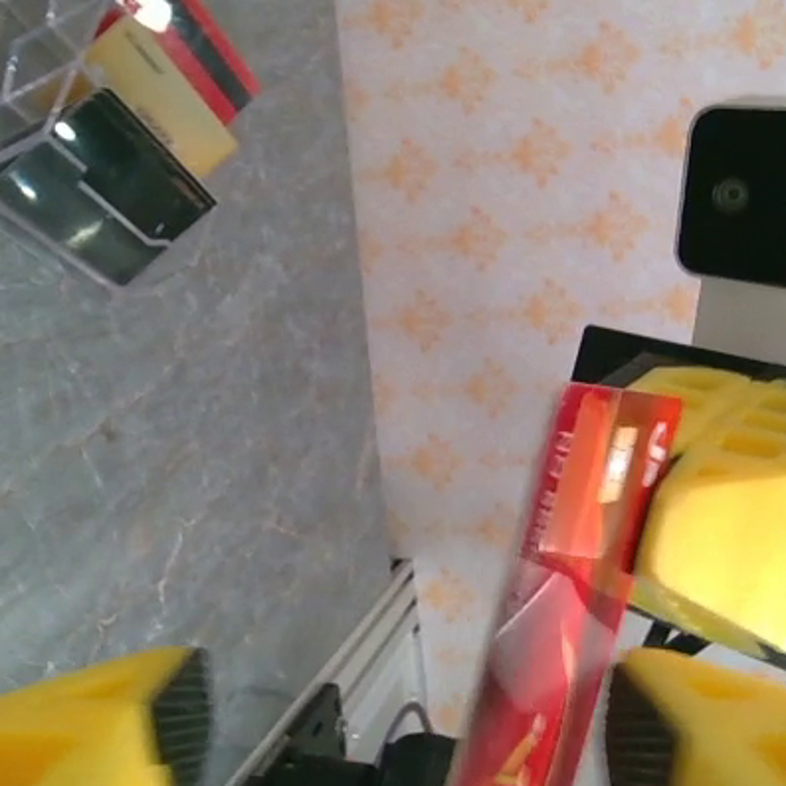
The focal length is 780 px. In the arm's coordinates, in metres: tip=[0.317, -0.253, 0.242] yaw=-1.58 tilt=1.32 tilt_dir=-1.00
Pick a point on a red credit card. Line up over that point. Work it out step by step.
Red credit card: pixel (163, 0)
Going straight down, the gripper lands: left of the picture
Gap right in the picture ≈ 0.173 m
Gap up in the picture ≈ 0.231 m
Picture right, in the arm's axes = (cos(yaw), sin(yaw)) = (cos(-1.58), sin(-1.58)) = (-0.009, -1.000)
Picture up, in the arm's axes = (-sin(yaw), cos(yaw)) = (1.000, -0.009)
Move = gap right × picture right + gap up × picture up = 0.173 × (-0.009, -1.000) + 0.231 × (1.000, -0.009) = (0.229, -0.175) m
New position = tip + move = (0.317, -0.253) + (0.229, -0.175) = (0.546, -0.428) m
Length of the move = √(0.229² + (-0.175)²) = 0.288 m
Lined up to begin with (within 0.02 m)? 0.288 ≥ 0.02, so no
